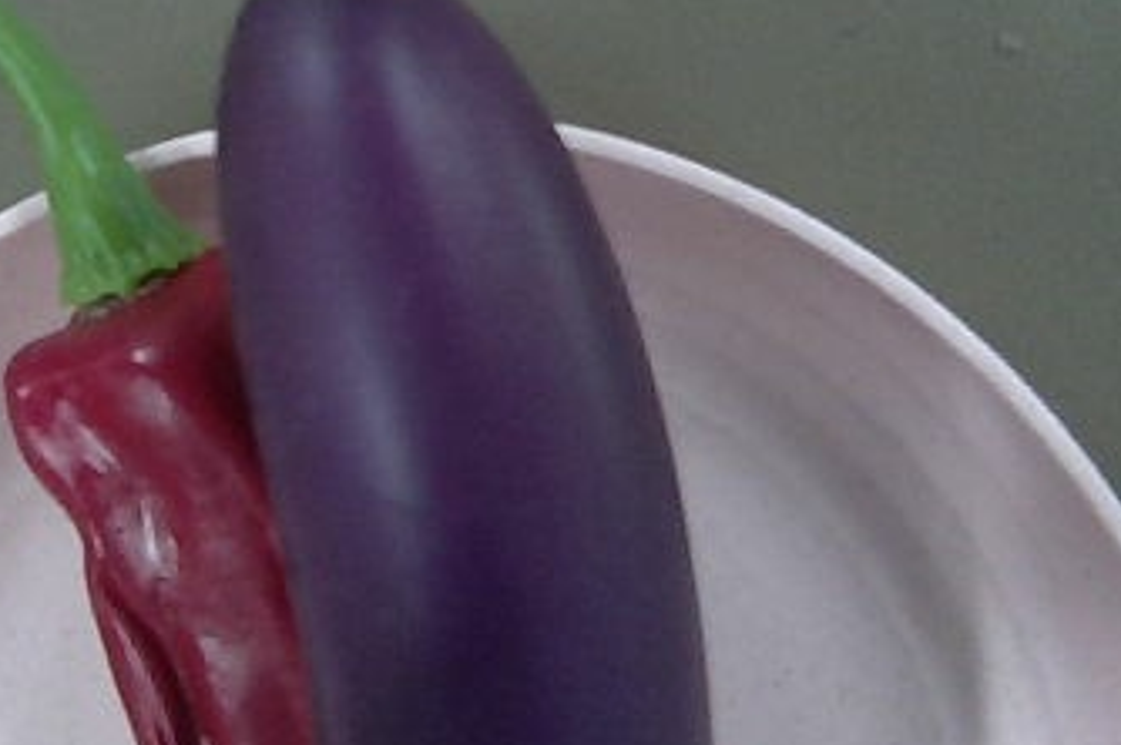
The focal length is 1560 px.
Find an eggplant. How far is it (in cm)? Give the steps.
Position in the image: (454, 404)
Opposite edges: (274, 504), (664, 440)
Size in pixels = √((664 − 274)² + (504 − 440)²) = 395 px
True size ≈ 4.0 cm
Distance = focal length × true size ÷ size in pixels = 1560 × 4.0 ÷ 395 = 15.8 cm
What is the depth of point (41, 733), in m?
0.214
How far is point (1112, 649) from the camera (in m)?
0.186
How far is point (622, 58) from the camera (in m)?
0.214
